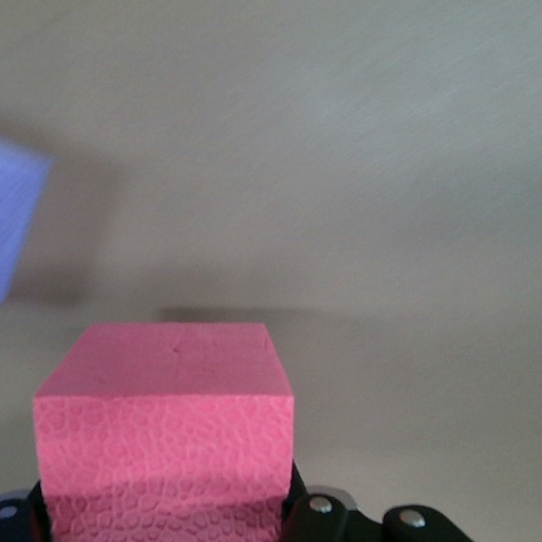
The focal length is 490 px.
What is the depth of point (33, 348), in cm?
20.0
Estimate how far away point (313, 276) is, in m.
0.19
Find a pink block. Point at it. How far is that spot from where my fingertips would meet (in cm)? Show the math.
Where the fingertips would meet: at (175, 458), depth ≈ 16.4 cm
Pink block: at (163, 420), depth ≈ 10.7 cm
Ahead = object depth - fingertip depth = 10.7 - 16.4 = -5.7 cm
Right of the fingertips ≈ 0.1 cm
Down from the fingertips ≈ -2.9 cm
Total distance = √(ahead² + right² + down²) = √((-5.7)² + 0.1² + (-2.9)²) = 6.4 cm
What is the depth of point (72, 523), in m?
0.11
